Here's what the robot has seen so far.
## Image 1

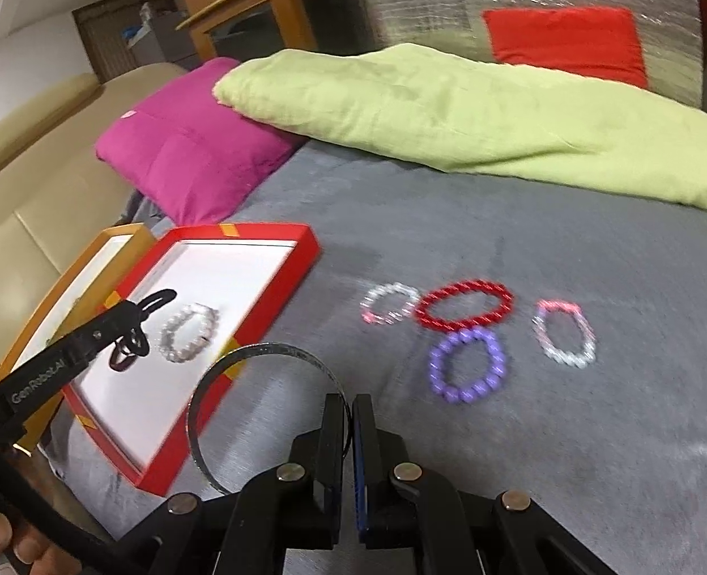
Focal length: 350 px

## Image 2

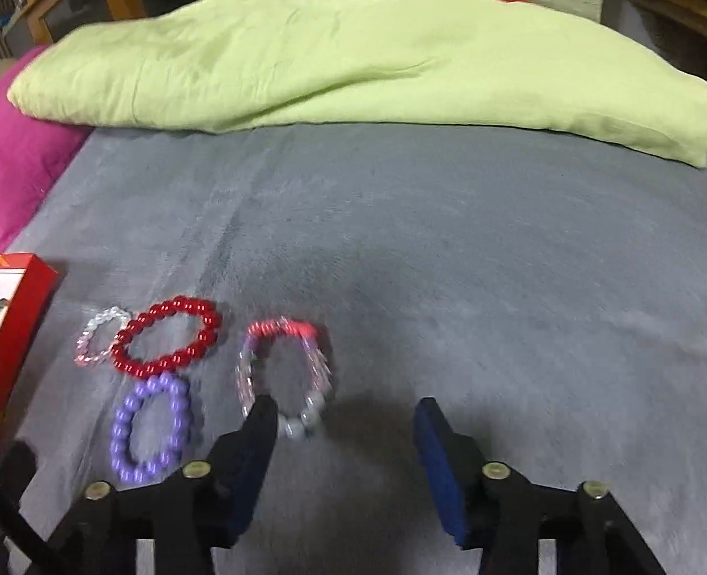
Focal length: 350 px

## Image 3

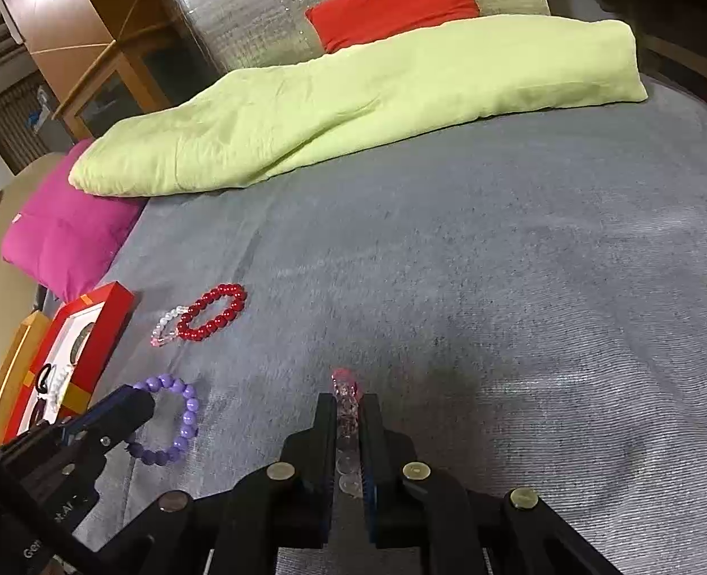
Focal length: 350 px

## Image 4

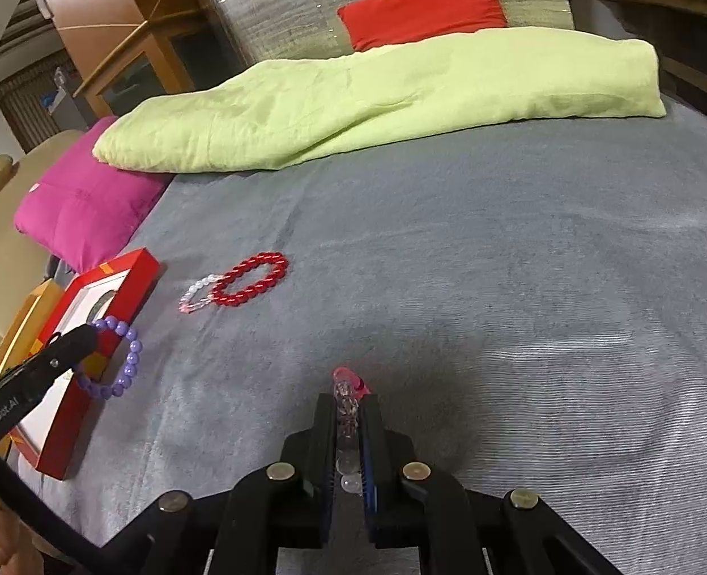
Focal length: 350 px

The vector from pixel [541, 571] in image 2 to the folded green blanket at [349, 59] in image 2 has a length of 36.5 cm.
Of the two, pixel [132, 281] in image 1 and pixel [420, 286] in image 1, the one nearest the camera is pixel [420, 286] in image 1.
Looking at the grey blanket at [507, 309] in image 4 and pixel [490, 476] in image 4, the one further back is the grey blanket at [507, 309] in image 4.
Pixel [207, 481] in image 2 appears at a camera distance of 6.8 cm.
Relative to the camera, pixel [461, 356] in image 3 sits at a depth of 16.5 cm.
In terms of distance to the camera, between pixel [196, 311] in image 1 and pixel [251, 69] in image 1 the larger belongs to pixel [251, 69] in image 1.
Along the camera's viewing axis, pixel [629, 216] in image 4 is 19.3 cm out.
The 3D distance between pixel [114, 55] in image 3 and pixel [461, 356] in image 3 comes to 109.7 cm.
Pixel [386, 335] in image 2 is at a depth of 15.8 cm.
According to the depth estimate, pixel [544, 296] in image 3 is 16.9 cm from the camera.
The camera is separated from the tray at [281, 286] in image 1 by 28.9 cm.
